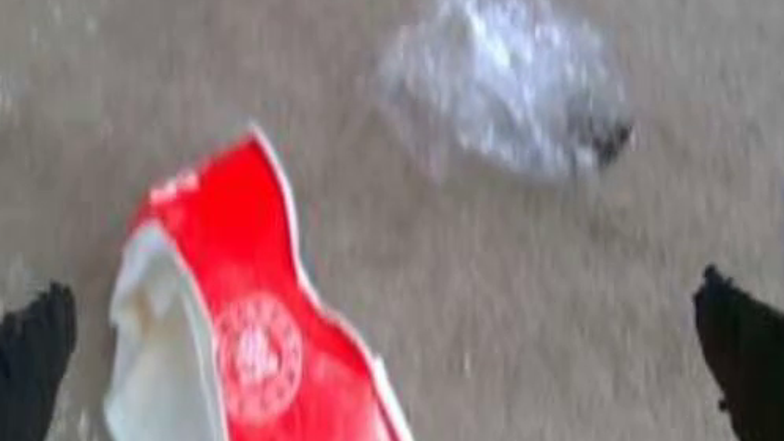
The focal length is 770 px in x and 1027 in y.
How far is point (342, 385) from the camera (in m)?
0.30
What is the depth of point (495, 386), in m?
0.35
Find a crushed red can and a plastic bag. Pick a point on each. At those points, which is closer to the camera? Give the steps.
Crushed red can: at (257, 422), depth ~ 28.5 cm
Plastic bag: at (509, 81), depth ~ 34.7 cm
Compare the depths: 28.5 < 34.7
Closer: crushed red can
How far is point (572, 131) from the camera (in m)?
0.37
